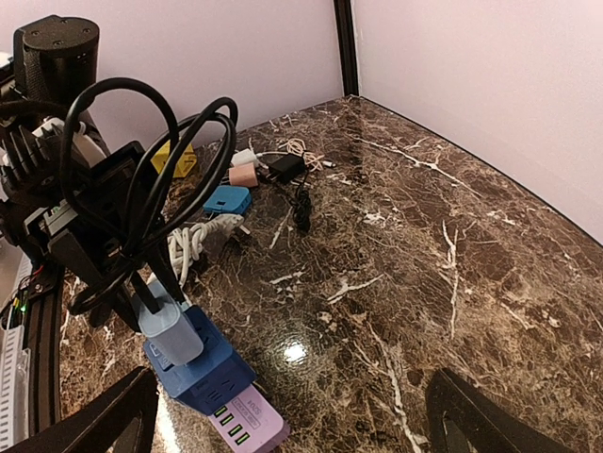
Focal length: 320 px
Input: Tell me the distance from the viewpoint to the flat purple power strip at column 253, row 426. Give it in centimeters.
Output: ~22.5 cm
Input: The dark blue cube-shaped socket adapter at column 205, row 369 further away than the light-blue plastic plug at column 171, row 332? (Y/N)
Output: Y
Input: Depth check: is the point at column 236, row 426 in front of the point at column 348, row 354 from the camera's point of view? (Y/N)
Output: Y
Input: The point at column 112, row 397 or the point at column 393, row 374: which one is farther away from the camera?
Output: the point at column 393, row 374
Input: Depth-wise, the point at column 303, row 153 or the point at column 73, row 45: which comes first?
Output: the point at column 73, row 45
